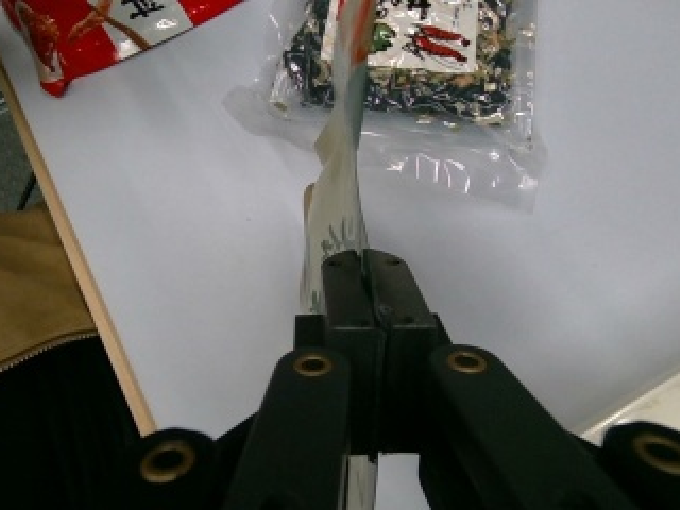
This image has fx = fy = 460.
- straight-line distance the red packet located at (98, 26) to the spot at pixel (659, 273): 0.400 m
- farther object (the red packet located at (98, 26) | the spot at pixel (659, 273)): The red packet located at (98, 26)
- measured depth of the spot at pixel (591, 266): 0.264 m
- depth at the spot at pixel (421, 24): 0.307 m
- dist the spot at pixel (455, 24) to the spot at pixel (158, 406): 0.300 m
